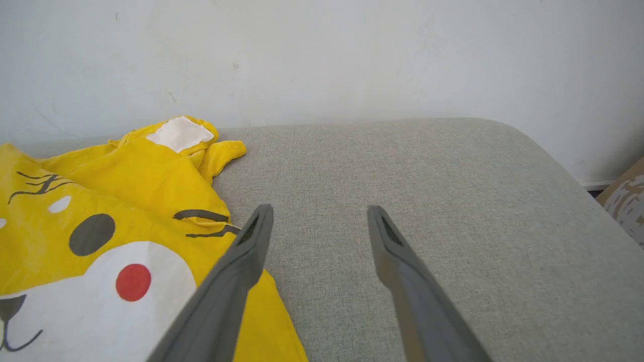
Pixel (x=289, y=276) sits 7.3 in from the camera.
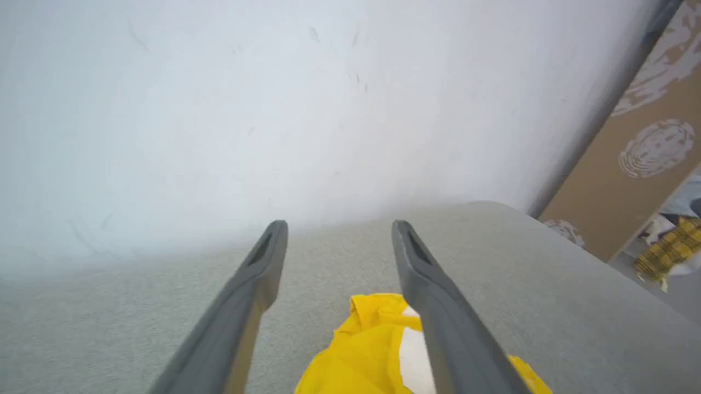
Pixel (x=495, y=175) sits 29.4 in from the camera.
